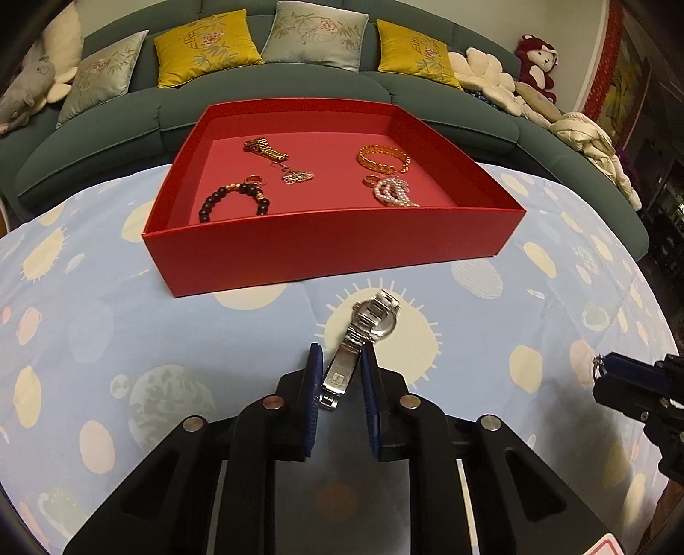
In this image, the depth of point (463, 316) is roughly 0.15m.
Of point (510, 394) and point (290, 189), the lower depth value goes to point (510, 394).
The range from the camera to point (391, 184) is 0.21m.
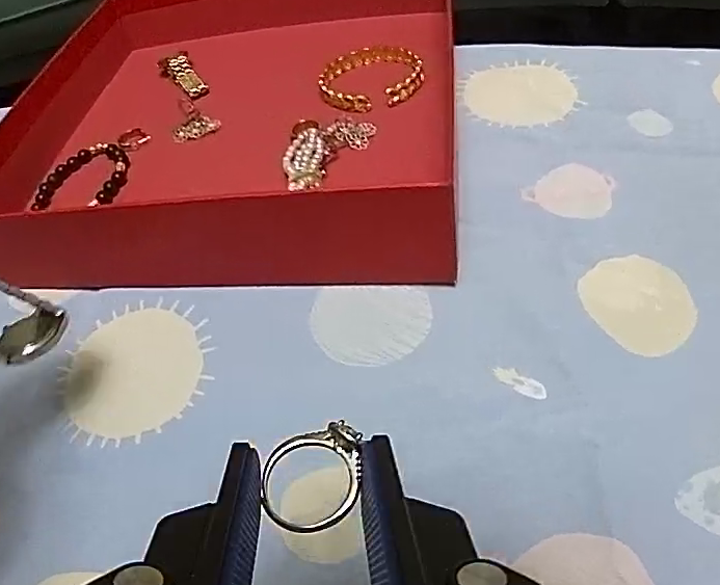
In this image, the depth of point (449, 393) is roughly 0.21m.
Of point (422, 218) and point (659, 460), the lower depth value goes to point (659, 460).
The range from the camera to point (452, 392) is 0.21m.
